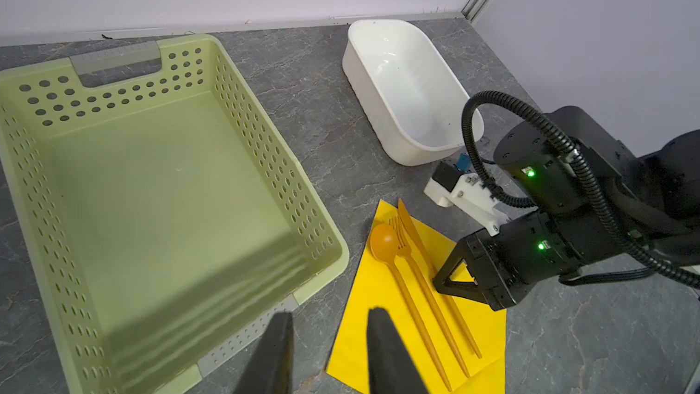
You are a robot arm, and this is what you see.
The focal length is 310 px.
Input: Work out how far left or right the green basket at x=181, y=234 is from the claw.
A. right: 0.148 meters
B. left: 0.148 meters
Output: B
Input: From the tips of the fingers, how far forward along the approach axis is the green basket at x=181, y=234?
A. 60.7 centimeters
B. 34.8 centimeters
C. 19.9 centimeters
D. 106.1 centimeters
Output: C
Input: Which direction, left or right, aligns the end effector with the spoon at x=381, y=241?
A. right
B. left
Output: A
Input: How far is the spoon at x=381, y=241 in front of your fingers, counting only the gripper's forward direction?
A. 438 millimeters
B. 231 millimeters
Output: B
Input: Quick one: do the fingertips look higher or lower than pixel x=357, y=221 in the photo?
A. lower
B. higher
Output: A
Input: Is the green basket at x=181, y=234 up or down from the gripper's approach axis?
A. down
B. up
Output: A
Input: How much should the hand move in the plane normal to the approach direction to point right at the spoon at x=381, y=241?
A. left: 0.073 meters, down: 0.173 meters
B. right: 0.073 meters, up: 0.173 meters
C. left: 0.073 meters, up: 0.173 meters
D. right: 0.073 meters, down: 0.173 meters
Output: D
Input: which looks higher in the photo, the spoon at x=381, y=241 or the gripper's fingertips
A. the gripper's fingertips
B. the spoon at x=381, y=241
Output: B
